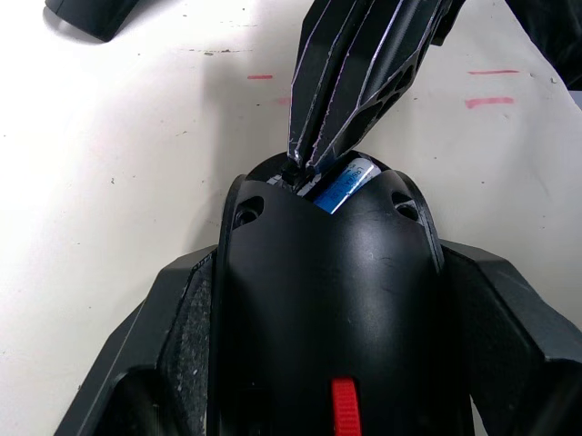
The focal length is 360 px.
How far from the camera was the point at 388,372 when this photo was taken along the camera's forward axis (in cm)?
7.3

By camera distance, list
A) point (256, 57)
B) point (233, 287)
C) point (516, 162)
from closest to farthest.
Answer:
1. point (233, 287)
2. point (516, 162)
3. point (256, 57)

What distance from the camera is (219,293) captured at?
0.273ft

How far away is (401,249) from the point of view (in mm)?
87

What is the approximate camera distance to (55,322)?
106 mm

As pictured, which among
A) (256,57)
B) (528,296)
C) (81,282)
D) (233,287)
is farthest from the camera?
(256,57)

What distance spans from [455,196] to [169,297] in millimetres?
108

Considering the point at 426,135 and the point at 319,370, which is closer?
the point at 319,370

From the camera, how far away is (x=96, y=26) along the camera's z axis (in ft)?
0.600

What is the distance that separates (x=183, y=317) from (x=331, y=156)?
55mm

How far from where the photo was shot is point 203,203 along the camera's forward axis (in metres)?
0.129

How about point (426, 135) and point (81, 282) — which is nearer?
point (81, 282)

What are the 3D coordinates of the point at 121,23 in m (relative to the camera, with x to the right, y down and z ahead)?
(-0.092, -0.106, 0.191)

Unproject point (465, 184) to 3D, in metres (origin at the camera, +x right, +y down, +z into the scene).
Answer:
(0.065, -0.012, 0.134)

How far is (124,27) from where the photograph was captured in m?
0.194

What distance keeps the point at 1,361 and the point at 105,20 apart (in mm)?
167

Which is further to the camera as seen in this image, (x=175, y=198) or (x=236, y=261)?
(x=175, y=198)

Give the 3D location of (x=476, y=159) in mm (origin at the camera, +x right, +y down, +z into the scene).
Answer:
(73, -23, 140)

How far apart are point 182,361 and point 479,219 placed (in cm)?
10.9

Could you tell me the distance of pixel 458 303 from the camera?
8.0 cm

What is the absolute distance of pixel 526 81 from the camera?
16.7cm

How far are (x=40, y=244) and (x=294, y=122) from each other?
96 millimetres

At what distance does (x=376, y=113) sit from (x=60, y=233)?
0.112 m
